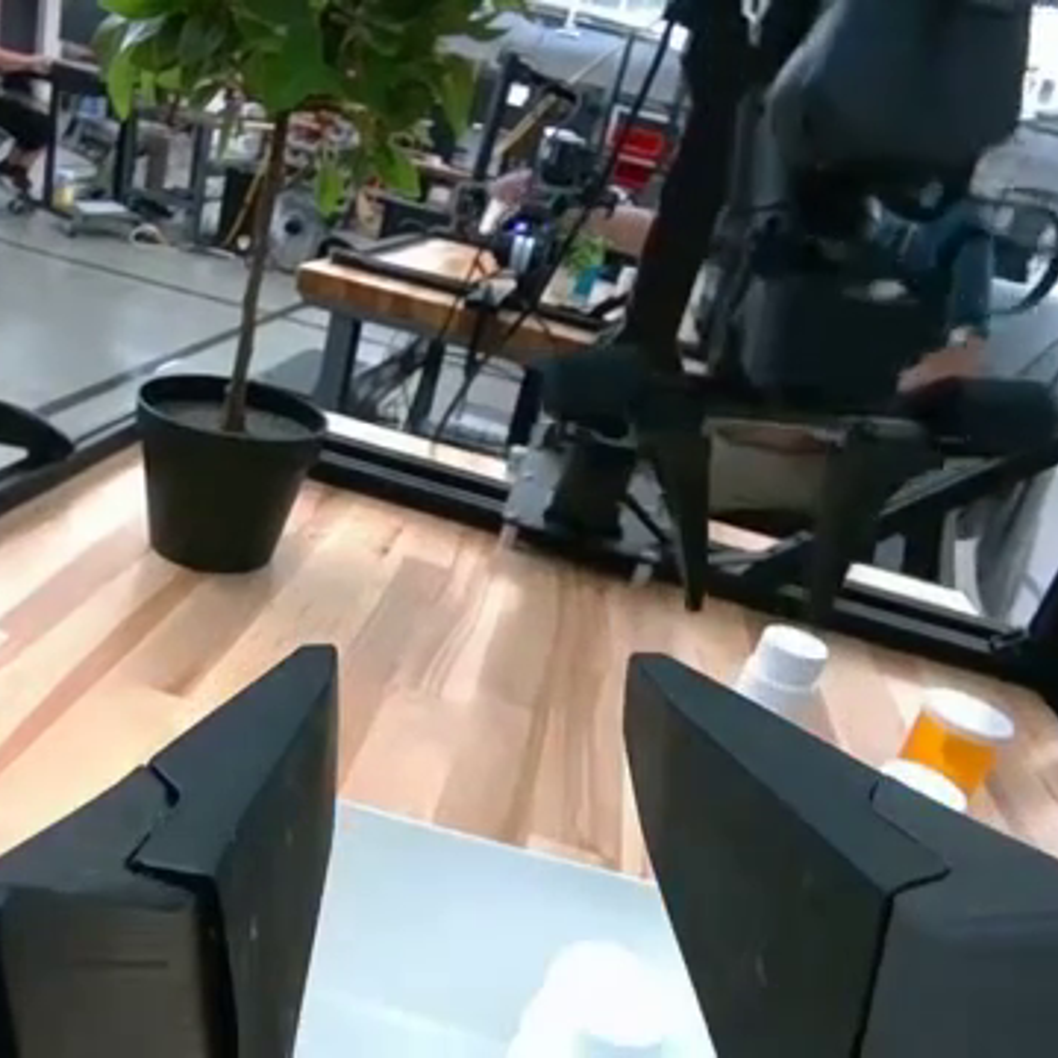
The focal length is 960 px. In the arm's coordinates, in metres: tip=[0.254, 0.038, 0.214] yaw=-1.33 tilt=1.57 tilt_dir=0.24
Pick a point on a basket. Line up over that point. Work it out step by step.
Basket: at (462, 912)
Where the gripper would land: below the picture
Offset right in the picture ≈ 0.043 m
Offset up in the picture ≈ 0.155 m
Picture right, in the arm's axes = (cos(yaw), sin(yaw)) = (cos(-1.33), sin(-1.33)) = (0.238, -0.971)
Picture up, in the arm's axes = (-sin(yaw), cos(yaw)) = (0.971, 0.238)
Move = offset right · picture right + offset up · picture up = 0.043 · (0.238, -0.971) + 0.155 · (0.971, 0.238) = (0.161, -0.005) m
Goal = tip + move = (0.254, 0.038) + (0.161, -0.005) = (0.415, 0.033) m
Length of the move = √(0.161² + (-0.005)²) = 0.161 m
Lined up already (within 0.02 m)? 0.161 ≥ 0.02, so no
